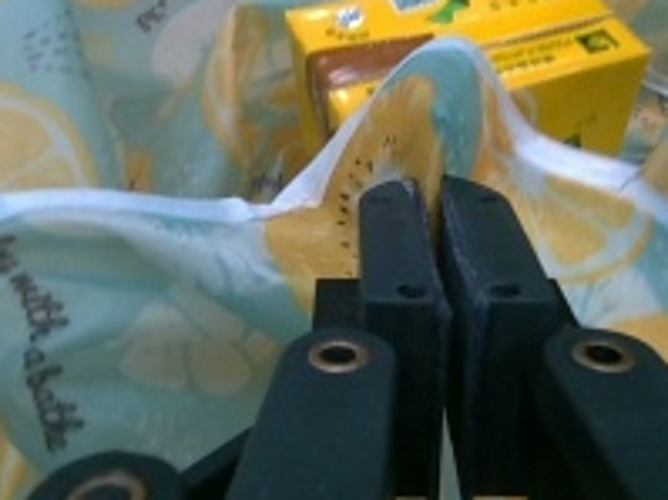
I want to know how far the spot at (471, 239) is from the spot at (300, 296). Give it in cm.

Estimated: 2.8 cm.

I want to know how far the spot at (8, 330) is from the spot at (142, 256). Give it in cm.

Estimated: 2.1 cm.

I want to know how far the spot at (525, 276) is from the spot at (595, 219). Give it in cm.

Estimated: 3.9 cm.

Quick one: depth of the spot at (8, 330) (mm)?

Its depth is about 102 mm.

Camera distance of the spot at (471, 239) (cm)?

Maybe 9.0 cm.

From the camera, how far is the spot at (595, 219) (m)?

It's 0.114 m away.

